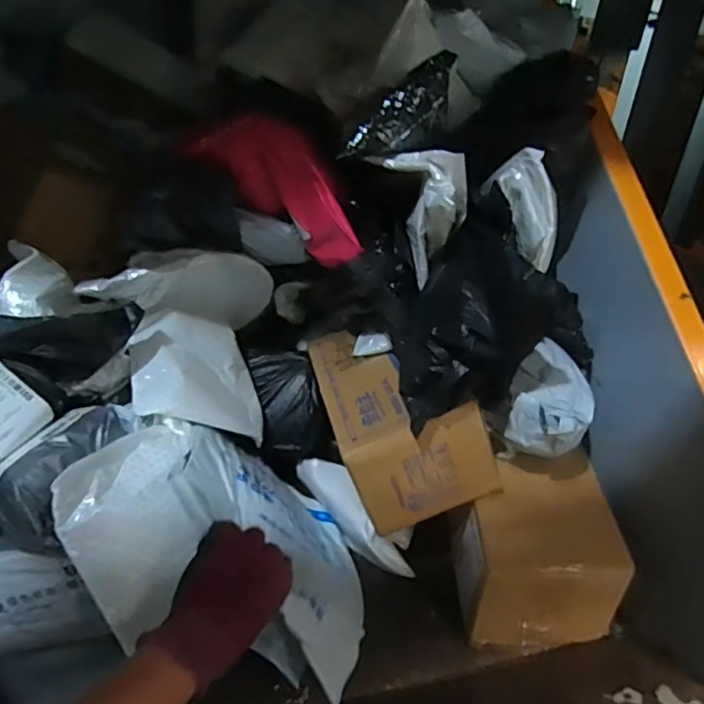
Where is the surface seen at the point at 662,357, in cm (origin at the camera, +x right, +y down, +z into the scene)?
(37.0, 0.7, 69.9)

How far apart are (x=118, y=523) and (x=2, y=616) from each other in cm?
18.0

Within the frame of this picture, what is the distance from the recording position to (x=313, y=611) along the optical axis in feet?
1.791

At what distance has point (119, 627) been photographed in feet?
1.682

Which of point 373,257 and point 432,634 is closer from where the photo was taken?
point 373,257

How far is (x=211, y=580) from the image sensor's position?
18.82 inches

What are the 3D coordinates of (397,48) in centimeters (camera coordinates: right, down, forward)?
(4.4, -29.4, 56.9)

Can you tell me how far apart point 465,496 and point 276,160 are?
0.431 meters

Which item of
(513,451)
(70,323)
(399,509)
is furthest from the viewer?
(513,451)

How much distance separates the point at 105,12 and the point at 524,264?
782mm

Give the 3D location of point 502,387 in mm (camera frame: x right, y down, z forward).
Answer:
(154, 37, 603)

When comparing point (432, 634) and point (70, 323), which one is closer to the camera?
point (70, 323)

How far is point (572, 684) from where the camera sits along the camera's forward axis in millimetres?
639

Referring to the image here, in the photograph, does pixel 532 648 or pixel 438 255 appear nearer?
pixel 438 255

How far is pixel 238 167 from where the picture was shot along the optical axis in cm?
62.3

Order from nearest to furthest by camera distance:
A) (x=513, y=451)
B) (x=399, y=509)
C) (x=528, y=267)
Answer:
(x=528, y=267) → (x=399, y=509) → (x=513, y=451)

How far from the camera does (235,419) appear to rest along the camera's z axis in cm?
73.0

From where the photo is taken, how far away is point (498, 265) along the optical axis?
0.559 m

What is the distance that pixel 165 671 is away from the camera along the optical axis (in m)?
0.423

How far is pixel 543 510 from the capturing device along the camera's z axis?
0.674m

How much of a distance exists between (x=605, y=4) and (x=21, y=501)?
206.5cm

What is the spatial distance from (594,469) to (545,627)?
20.7cm

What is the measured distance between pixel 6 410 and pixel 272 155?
360 mm
